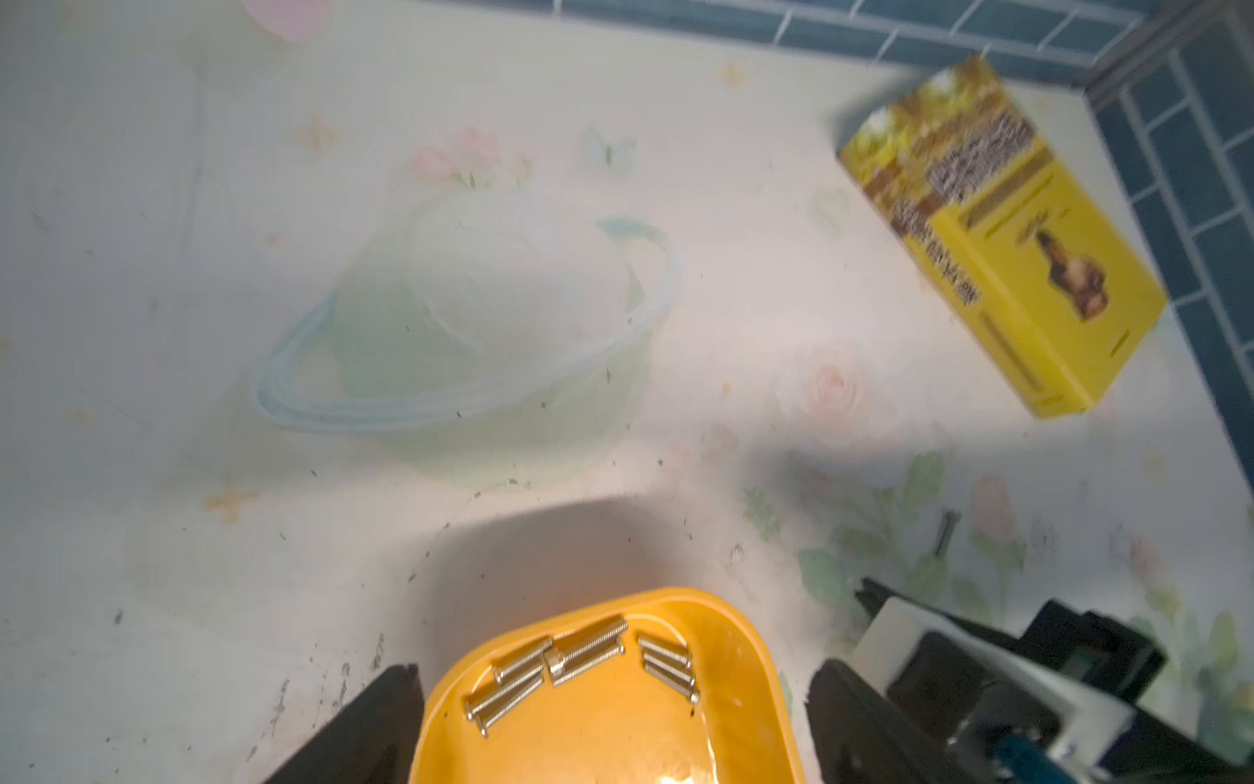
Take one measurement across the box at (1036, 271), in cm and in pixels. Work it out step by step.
Actual span: about 27.5 cm
Edge pixels: (903, 97), (1116, 375)
Apparent span = sqrt((1116 - 903)^2 + (375 - 97)^2) = 350 px
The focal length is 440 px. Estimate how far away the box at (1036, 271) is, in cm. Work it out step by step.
Depth = focal length * actual span / apparent span = 440 * 27.5 / 350 = 34.6 cm
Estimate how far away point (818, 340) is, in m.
0.341
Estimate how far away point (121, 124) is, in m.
0.259
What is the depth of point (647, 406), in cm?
29.4
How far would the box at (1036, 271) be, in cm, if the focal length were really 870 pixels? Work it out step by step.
Depth = focal length * actual span / apparent span = 870 * 27.5 / 350 = 68.4 cm
